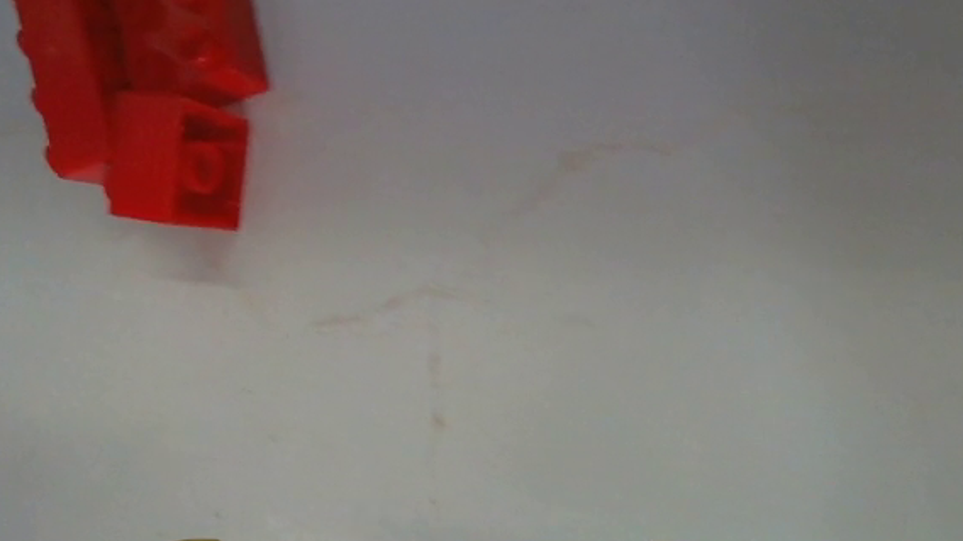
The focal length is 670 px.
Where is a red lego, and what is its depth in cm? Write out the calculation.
Pixel: (141, 73)
Opposite edges: (120, 25), (251, 3)
Apparent size = √((251 − 120)² + (25 − 3)²) = 133 px
Real size ≈ 3.4 cm
Distance = focal length × real size / apparent size = 670 × 3.4 / 133 = 17.1 cm
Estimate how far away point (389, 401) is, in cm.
18.5
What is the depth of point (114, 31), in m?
0.17
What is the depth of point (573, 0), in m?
0.16
